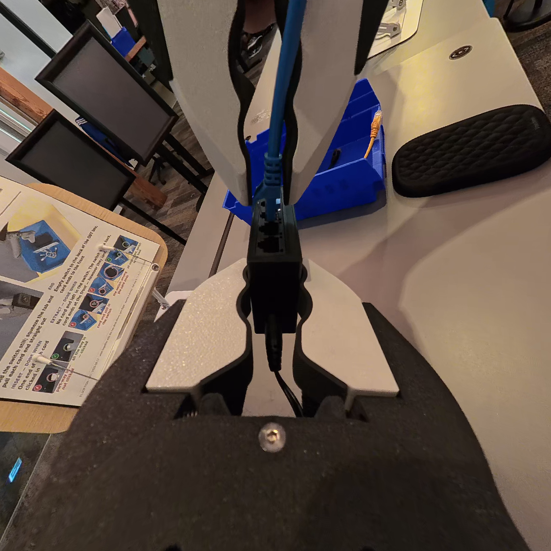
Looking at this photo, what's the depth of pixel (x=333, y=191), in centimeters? 38.9 cm
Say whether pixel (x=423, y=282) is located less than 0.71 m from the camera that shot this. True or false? true
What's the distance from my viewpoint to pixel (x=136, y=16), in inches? 2.9 in
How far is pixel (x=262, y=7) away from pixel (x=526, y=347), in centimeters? 34.7 cm
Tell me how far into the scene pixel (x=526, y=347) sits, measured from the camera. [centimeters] 23.0 cm
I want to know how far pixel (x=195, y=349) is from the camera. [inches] 2.9 in
